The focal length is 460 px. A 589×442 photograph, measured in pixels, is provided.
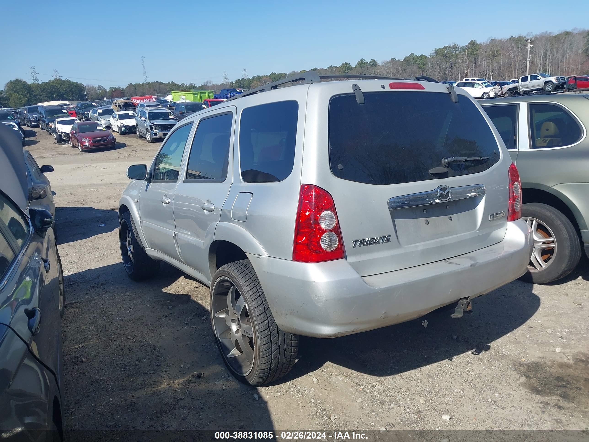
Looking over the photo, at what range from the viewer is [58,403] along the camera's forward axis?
2.30m

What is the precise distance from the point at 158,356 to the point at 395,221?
2294 mm

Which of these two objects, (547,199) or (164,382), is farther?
(547,199)

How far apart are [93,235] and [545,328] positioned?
290 inches

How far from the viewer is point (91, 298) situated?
527 centimetres

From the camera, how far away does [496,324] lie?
4.06 metres

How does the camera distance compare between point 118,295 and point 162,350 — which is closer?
point 162,350

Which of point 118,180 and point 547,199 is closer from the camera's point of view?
point 547,199

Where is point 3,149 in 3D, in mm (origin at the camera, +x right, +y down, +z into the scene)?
(-4216, -1043, 6703)

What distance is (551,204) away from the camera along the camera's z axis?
4887mm

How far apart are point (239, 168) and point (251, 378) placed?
1471 millimetres

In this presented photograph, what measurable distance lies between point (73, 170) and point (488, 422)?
64.3 ft

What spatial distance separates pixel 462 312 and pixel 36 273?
2.65 metres

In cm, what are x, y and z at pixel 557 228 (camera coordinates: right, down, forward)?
(265, 8, 467)

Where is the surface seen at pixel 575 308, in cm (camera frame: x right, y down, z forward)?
(262, 82, 431)

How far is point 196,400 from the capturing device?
3.20 metres

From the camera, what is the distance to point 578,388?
3098 millimetres

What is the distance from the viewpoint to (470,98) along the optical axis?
3.52m

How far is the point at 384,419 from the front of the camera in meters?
2.89

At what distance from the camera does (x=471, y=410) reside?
2.93m

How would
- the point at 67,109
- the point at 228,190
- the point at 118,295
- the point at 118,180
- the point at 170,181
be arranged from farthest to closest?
the point at 67,109
the point at 118,180
the point at 118,295
the point at 170,181
the point at 228,190

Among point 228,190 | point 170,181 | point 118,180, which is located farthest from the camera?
point 118,180

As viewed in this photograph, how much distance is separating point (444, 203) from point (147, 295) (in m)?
3.57
